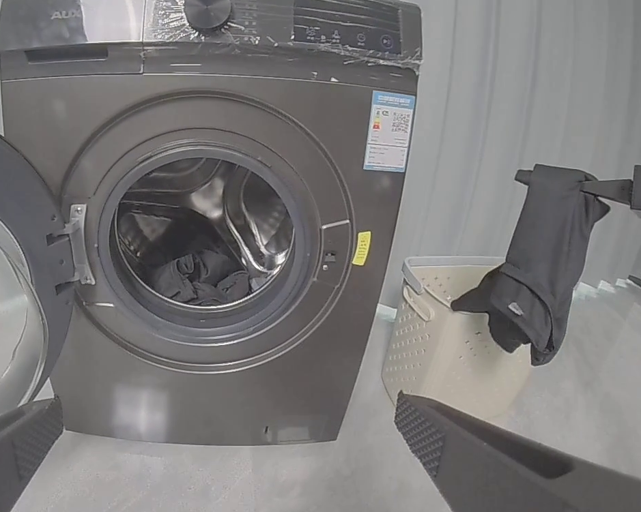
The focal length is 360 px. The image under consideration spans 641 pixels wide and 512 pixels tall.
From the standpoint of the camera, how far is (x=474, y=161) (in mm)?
1172

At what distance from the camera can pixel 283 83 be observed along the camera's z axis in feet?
1.40

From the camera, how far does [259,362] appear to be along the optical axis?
0.61m

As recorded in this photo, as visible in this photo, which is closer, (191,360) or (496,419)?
(191,360)

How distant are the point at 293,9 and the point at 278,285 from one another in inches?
16.10

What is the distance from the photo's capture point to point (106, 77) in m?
0.36

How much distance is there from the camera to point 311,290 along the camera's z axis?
0.57 metres

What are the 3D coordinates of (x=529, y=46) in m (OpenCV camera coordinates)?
(0.762, -0.683, 1.068)

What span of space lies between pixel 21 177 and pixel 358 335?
1.868 feet

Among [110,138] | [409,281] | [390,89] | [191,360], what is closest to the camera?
[110,138]

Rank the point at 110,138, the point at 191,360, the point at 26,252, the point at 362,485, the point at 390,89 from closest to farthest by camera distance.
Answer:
1. the point at 26,252
2. the point at 110,138
3. the point at 390,89
4. the point at 191,360
5. the point at 362,485

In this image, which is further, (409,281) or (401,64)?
(409,281)

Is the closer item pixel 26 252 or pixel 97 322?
pixel 26 252

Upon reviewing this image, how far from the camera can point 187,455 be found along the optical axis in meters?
0.66

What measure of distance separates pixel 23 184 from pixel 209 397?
483mm

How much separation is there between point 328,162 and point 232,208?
34.2 centimetres

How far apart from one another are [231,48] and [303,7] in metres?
0.11

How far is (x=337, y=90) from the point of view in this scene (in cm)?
44.8

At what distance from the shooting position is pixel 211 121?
1.415 ft

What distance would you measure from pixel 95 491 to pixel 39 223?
534 mm

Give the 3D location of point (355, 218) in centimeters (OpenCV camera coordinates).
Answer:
(5.2, -5.5, 53.6)

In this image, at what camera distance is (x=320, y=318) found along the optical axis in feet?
1.97

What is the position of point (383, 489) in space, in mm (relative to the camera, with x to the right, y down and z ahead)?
(152, 480, 686)
